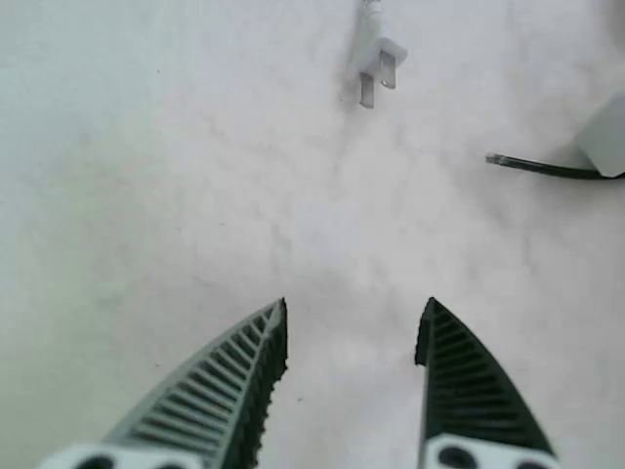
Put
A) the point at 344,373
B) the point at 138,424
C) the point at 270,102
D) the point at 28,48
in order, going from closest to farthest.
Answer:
the point at 138,424 → the point at 344,373 → the point at 270,102 → the point at 28,48

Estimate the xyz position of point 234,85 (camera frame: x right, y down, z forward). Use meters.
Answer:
(-0.034, -0.064, 0.189)

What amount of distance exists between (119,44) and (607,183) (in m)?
0.210

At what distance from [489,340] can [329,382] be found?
5.9 cm

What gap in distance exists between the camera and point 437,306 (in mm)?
129

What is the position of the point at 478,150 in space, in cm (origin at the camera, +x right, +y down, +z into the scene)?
(6.2, -3.2, 16.6)

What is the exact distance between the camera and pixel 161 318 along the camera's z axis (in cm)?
17.8

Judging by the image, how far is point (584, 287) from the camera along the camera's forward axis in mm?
153

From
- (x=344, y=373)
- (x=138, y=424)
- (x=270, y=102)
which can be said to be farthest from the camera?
(x=270, y=102)

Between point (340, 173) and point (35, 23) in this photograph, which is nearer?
point (340, 173)

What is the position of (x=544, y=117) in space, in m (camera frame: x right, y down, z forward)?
(0.086, -0.043, 0.164)

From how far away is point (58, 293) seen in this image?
188 millimetres

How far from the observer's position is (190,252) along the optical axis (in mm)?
180

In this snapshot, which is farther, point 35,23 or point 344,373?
point 35,23

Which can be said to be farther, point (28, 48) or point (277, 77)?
point (28, 48)

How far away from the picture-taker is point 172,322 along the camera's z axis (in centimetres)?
17.7

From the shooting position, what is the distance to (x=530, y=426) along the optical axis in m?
0.085

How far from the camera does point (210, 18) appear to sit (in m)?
0.196

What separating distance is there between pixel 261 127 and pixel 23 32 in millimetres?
134

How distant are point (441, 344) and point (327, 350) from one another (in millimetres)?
60

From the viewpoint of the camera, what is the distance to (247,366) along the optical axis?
9.9cm

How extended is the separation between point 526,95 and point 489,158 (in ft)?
0.092

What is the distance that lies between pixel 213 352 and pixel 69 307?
118mm
